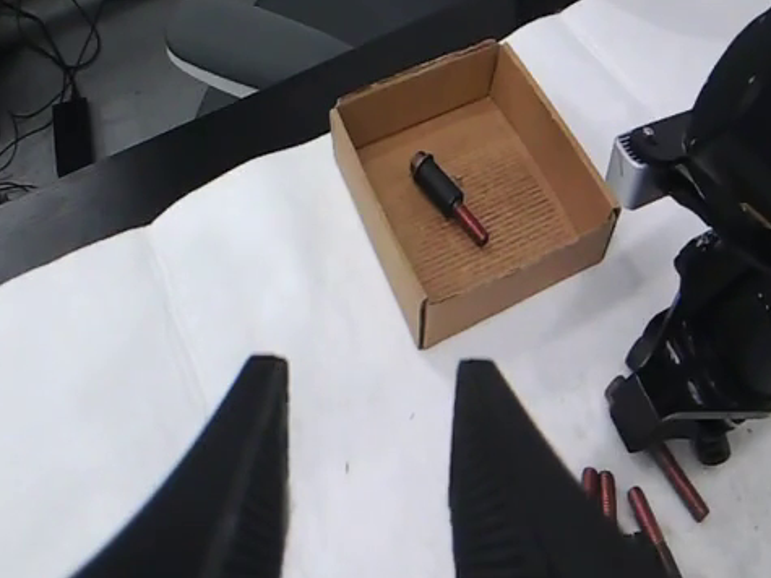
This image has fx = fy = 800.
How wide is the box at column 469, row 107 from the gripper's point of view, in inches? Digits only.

5.9

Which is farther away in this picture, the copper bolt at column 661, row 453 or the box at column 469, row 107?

box

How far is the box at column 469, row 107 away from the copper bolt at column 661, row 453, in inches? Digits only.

10.9

